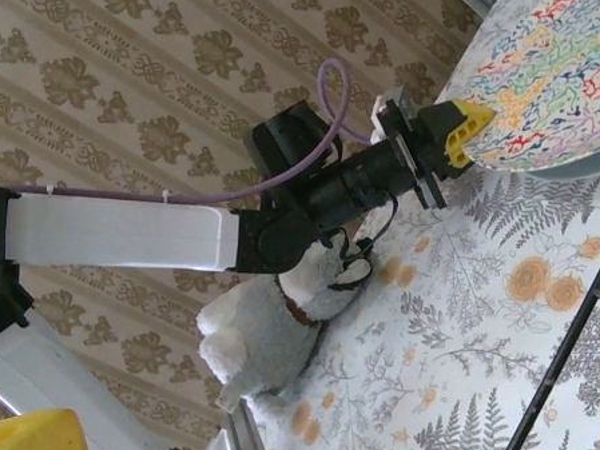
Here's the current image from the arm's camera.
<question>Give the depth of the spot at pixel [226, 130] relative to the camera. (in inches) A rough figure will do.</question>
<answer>30</answer>
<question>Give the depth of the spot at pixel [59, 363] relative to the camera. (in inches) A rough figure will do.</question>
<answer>17</answer>
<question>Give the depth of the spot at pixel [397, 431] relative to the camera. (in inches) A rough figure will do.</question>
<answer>18</answer>
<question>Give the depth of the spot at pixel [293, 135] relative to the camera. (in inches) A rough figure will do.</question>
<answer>19</answer>
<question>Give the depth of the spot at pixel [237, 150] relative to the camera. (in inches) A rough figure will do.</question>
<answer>30</answer>
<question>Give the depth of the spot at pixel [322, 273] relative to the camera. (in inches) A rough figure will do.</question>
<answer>24</answer>
